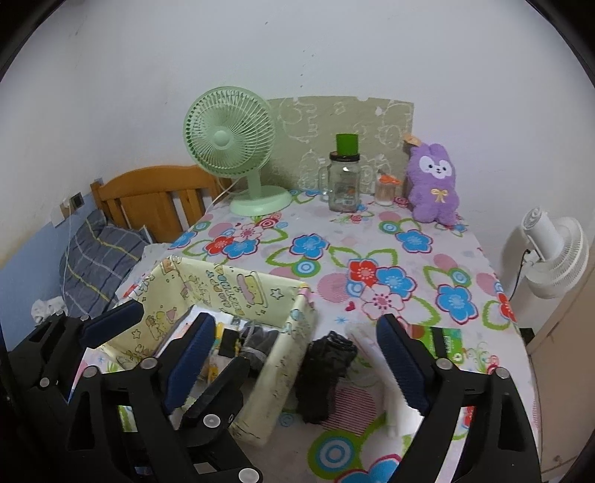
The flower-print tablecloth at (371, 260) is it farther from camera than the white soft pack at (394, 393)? Yes.
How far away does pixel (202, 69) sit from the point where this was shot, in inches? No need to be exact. 20 in.
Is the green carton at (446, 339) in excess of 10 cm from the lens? Yes.
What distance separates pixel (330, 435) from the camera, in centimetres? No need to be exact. 18 cm.
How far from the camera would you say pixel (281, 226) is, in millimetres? 517 mm.
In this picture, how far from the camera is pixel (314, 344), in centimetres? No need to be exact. 24 cm.
